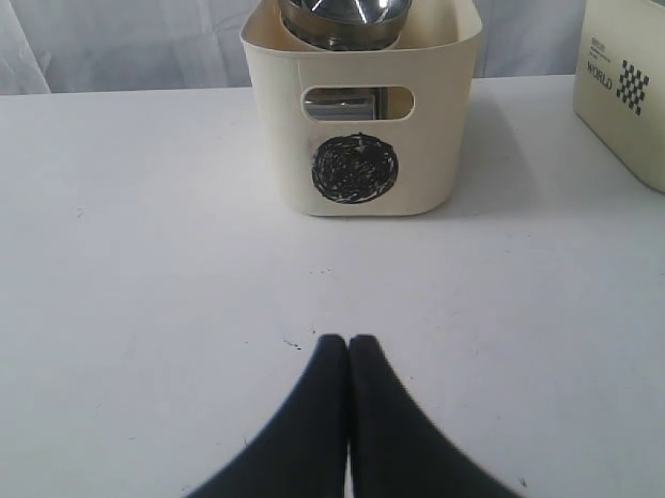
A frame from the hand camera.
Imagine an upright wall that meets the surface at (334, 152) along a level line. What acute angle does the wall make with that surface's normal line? 84°
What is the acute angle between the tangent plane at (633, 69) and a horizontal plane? 85°
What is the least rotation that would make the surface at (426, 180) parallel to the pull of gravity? 8°
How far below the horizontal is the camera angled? 37°
